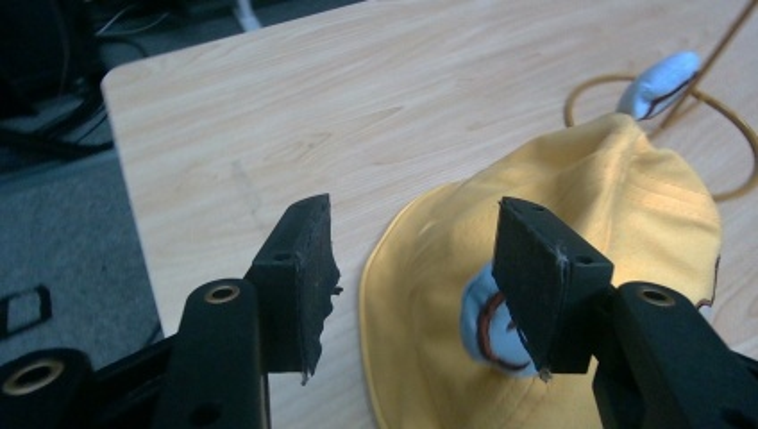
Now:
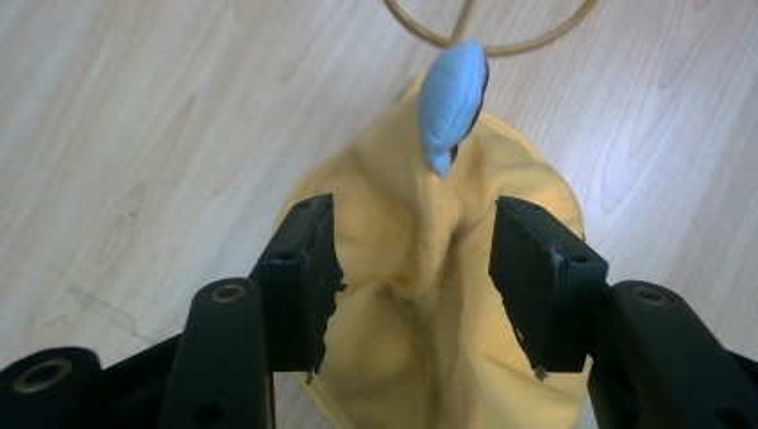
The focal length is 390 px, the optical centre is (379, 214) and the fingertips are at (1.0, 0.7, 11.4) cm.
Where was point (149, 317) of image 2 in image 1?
[271, 208]
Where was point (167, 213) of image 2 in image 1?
[334, 157]
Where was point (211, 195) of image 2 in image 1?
[374, 163]
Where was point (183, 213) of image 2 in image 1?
[346, 162]
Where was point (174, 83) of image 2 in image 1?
[392, 96]
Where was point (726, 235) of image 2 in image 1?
out of view
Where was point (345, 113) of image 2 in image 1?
[501, 163]
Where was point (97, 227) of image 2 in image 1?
[281, 140]
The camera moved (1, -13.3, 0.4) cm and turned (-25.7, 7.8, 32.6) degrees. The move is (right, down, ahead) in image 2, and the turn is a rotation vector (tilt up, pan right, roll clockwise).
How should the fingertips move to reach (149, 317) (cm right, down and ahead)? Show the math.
Match in image 1: (271, 208)
Lens distortion: small
Without the rotation = (271, 208) rotated by (25.7, -7.8, -32.6) degrees = (166, 112)
Shift in y = 112 − 317 = -205 px
Pixels from centre = 112 − 214 = -102 px
Depth = (focal length × move down − pixels from centre × move ahead) / shift = (390 × (-13.3) − (-102) × 0.4) / (-205) = (-5187 − (-40.8)) / (-205) = -5146.2 / (-205) = 25.1 cm
Right of the camera ≈ -15.0 cm
Down from the camera ≈ 6.7 cm
From the fingertips = (right, down, depth) − fingertips = (-15.0, 6.7, 25.1) − (1.0, 0.7, 11.4) = (-16.0, 6.0, 13.7) cm
Between the fingers? no
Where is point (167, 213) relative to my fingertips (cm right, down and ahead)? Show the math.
Match in image 1: (334, 157)
Lens distortion: small
Without the rotation = (334, 157) rotated by (25.7, -7.8, -32.6) degrees = (184, 17)
Shift in y = 17 − 213 = -196 px
Pixels from centre = 17 − 214 = -197 px
Depth = (focal length × move down − pixels from centre × move ahead) / shift = (390 × (-13.3) − (-197) × 0.4) / (-196) = (-5187 − (-78.8)) / (-196) = -5108.2 / (-196) = 26.1 cm
Right of the camera = (x − centre x) × depth / focal length = (167 − 379) × 26.1 / 390 = -14.2 cm
Down from the camera = (y − centre y) × depth / focal length = (213 − 214) × 26.1 / 390 = -0.1 cm
From the fingertips = (right, down, depth) − fingertips = (-14.2, -0.1, 26.1) − (1.0, 0.7, 11.4) = (-15.2, -0.8, 14.7) cm
Between the fingers? no
